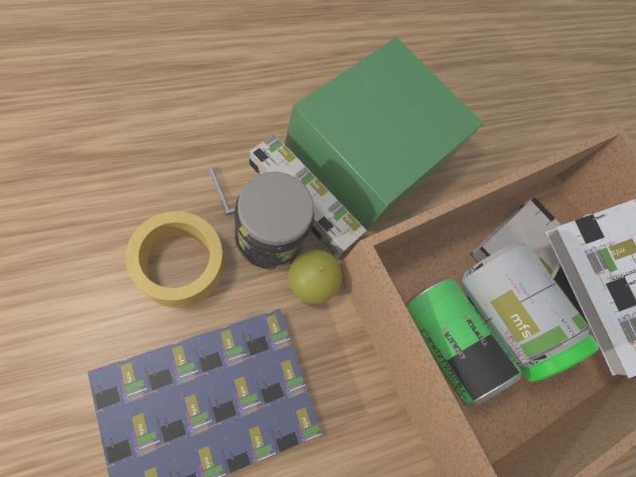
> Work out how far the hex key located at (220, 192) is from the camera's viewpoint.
55.5 centimetres
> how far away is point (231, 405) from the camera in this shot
45.3 centimetres
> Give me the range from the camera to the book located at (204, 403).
44.9 centimetres
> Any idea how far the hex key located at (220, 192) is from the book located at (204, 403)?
25.5 centimetres
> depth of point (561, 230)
50.1 centimetres
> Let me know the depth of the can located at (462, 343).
42.8 centimetres
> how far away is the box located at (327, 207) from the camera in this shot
53.6 centimetres
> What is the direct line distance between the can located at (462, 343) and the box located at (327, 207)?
22.2 centimetres
